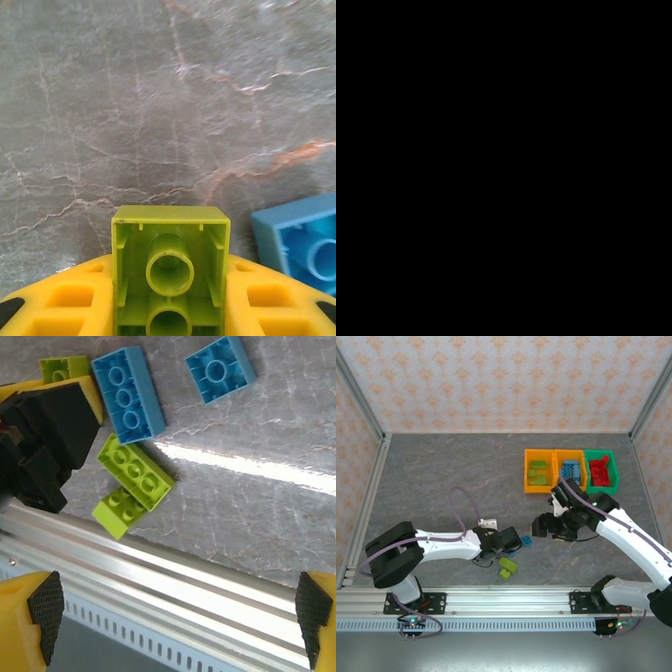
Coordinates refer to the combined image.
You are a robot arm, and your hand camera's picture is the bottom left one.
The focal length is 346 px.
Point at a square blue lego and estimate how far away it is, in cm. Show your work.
Location: (220, 368)
Endpoints: (194, 378), (246, 355)
Size in the image = sqrt((246 - 194)**2 + (378 - 355)**2) = 57 px
True size ~ 3.4 cm
Depth = focal length * true size / size in the image = 346 * 3.4 / 57 = 20.6 cm
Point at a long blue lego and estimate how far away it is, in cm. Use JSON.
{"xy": [125, 395], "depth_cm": 24.8}
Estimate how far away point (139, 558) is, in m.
0.322
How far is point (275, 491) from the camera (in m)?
0.239
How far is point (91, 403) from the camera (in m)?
0.251
